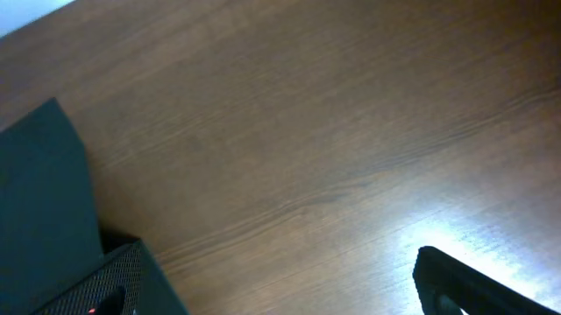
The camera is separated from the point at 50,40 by 412 millimeters.
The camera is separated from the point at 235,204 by 401 millimeters.
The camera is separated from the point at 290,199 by 399 millimeters.
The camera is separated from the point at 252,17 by 404 millimeters.
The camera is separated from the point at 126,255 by 86 millimeters.
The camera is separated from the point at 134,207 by 406 millimeters.
